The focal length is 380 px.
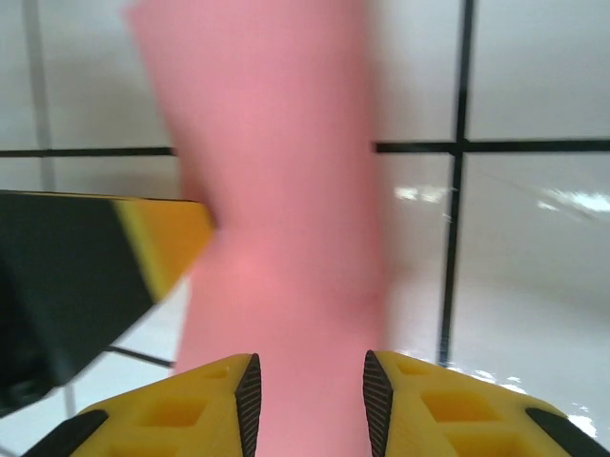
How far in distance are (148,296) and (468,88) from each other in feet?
0.383

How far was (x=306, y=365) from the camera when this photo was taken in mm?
148

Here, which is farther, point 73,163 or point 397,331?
point 73,163

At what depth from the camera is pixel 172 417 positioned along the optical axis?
0.072 m

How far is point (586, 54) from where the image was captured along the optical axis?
0.325 feet

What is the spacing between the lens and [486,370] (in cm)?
12.1

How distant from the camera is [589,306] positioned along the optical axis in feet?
0.351

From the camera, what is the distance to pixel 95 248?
109 millimetres

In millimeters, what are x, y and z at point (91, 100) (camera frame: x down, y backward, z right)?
(-62, -174, -100)

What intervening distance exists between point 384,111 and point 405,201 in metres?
0.030

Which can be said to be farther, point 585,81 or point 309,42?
point 309,42

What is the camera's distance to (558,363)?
11.2 centimetres

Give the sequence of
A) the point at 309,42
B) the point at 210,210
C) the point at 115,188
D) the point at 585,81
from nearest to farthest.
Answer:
the point at 585,81, the point at 309,42, the point at 210,210, the point at 115,188

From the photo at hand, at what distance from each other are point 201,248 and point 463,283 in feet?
0.305

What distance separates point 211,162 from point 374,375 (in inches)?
4.19

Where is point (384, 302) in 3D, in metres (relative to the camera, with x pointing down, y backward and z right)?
(0.024, -0.132, 0.028)

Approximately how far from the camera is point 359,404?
141 mm

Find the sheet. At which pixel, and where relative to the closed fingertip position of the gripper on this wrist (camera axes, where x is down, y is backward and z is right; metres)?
(287,190), offset (-0.050, -0.047, -0.008)
